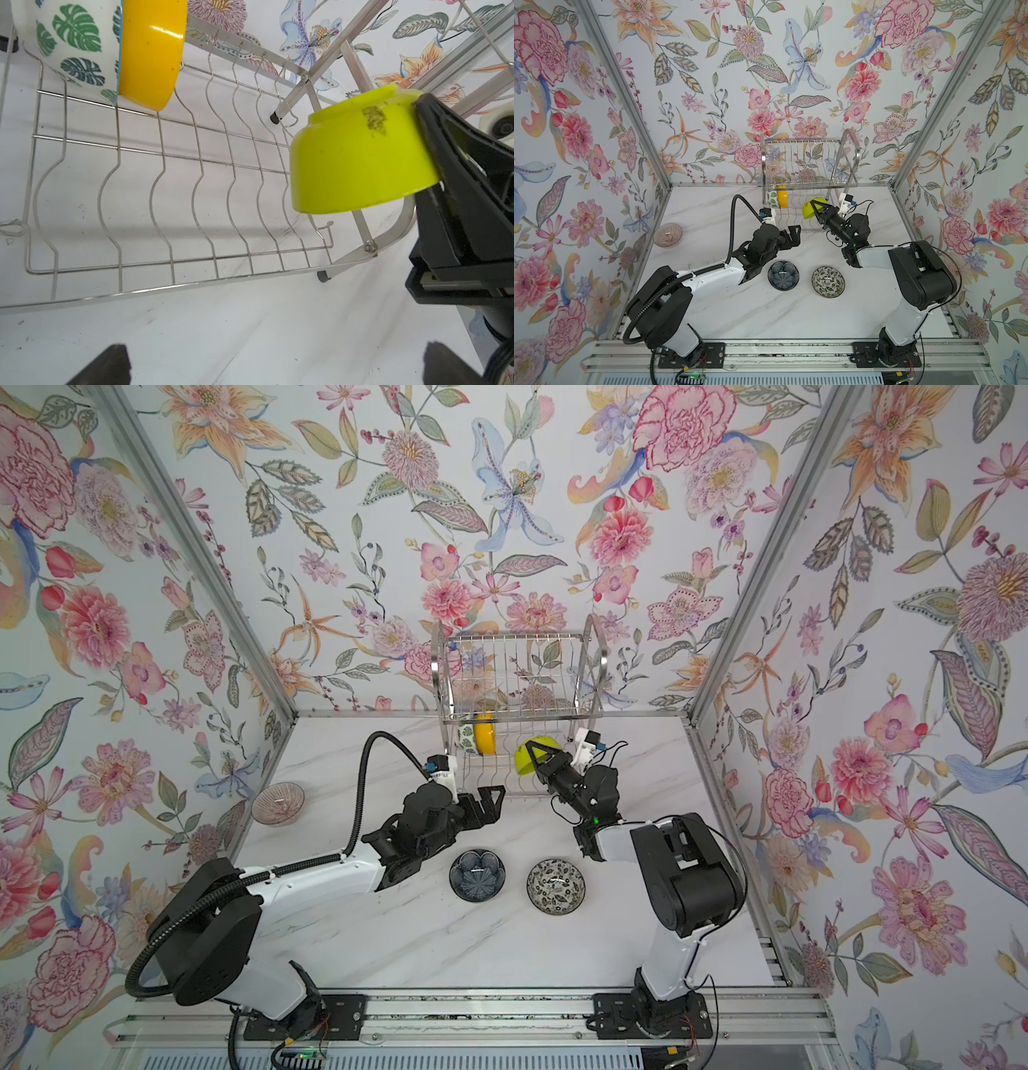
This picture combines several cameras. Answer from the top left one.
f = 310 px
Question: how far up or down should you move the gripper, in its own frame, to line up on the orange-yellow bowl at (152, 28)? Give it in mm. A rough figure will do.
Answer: 86 mm up

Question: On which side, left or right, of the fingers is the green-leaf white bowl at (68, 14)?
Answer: Left

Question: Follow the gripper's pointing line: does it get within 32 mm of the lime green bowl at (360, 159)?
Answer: No

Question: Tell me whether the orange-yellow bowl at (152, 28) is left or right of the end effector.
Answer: Left

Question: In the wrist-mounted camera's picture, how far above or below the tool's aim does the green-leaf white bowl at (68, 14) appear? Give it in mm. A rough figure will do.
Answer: 93 mm up

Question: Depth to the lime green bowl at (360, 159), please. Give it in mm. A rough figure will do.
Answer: About 158 mm

